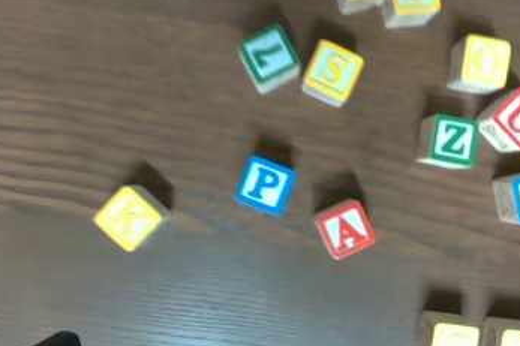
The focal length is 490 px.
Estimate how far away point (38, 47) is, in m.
0.32
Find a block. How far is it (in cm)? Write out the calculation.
Position in the image: (131, 217)
Opposite edges: (111, 239), (151, 194)
Span in pixels = √((151 - 111)² + (239 - 194)²) = 60 px
Physical span ≈ 3.6 cm
Distance from the camera = focal length × physical span / span in pixels = 490 × 3.6 / 60 = 29.4 cm
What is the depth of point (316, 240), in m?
0.34
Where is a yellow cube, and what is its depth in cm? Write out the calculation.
Position in the image: (480, 54)
Opposite edges: (475, 94), (483, 36)
Span in pixels = √((483 - 475)² + (94 - 36)²) = 59 px
Physical span ≈ 3.7 cm
Distance from the camera = focal length × physical span / span in pixels = 490 × 3.7 / 59 = 30.7 cm
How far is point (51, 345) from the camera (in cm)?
8.7
